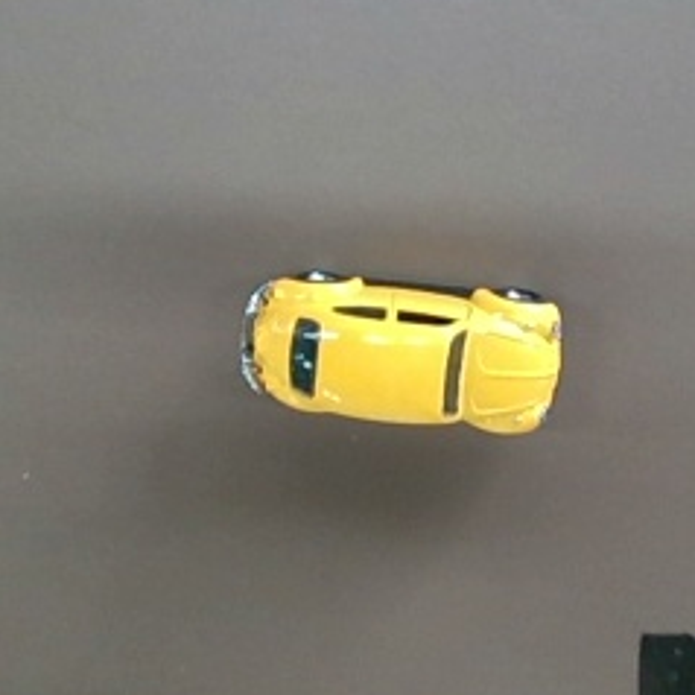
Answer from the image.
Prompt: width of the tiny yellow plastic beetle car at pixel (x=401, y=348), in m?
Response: Probably around 0.046 meters.

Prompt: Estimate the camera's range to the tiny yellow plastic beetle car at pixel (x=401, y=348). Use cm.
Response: I'd estimate 37.0 centimeters.

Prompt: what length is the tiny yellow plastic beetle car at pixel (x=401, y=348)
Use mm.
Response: 108 millimeters end to end.

